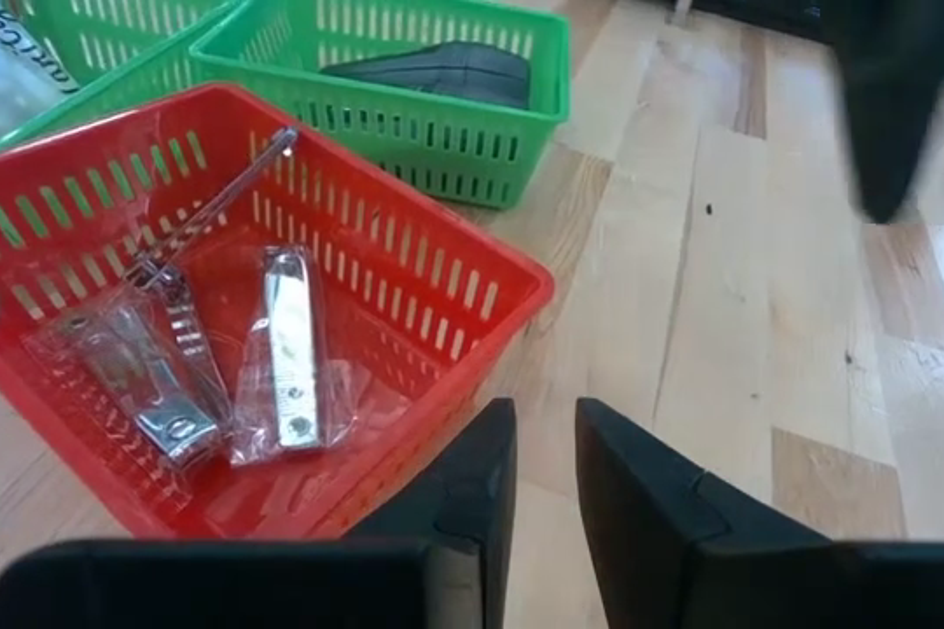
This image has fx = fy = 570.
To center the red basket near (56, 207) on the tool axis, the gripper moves 15.1 cm to the left and 2.9 cm up.
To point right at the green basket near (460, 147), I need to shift 2.8 cm to the left and 4.2 cm up.
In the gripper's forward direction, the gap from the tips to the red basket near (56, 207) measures 8.1 cm.
